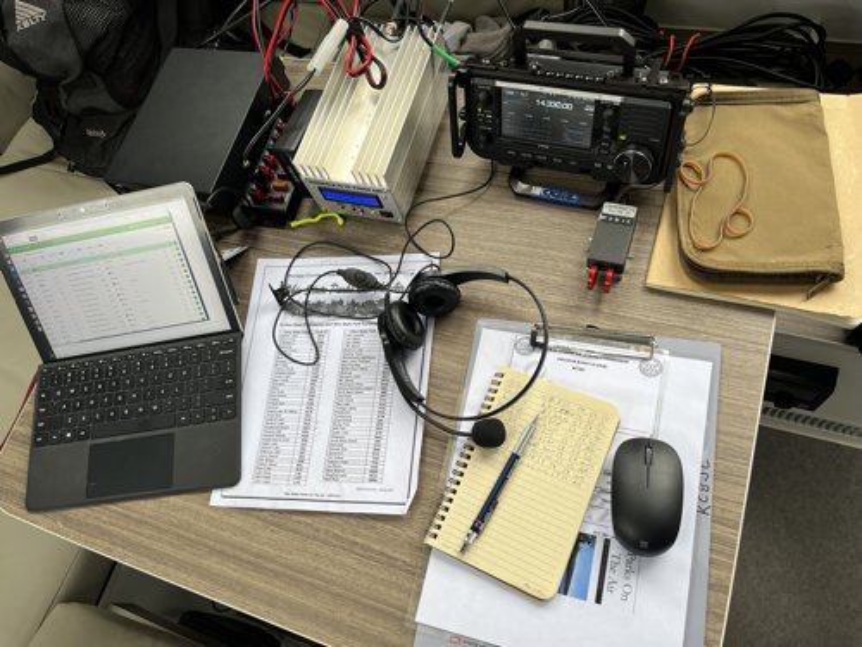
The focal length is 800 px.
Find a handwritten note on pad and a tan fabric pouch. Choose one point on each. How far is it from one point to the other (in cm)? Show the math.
Handwritten note on pad: at (531, 485), depth: about 64.6 cm
Tan fabric pouch: at (771, 190), depth: about 69.7 cm
Difference across the image: about 32.6 cm
Depth difference = 69.7 - 64.6 = 5.1 cm
Distance = sqrt(difference across the image^2 + depth difference^2) = sqrt(32.6^2 + 5.1^2) = 33.0 cm
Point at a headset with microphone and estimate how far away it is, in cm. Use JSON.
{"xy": [414, 335], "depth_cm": 70.4}
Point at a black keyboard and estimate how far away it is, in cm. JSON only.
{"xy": [138, 392], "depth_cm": 75.4}
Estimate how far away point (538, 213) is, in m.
0.765
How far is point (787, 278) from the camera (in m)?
0.672
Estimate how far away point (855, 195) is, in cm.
69.8
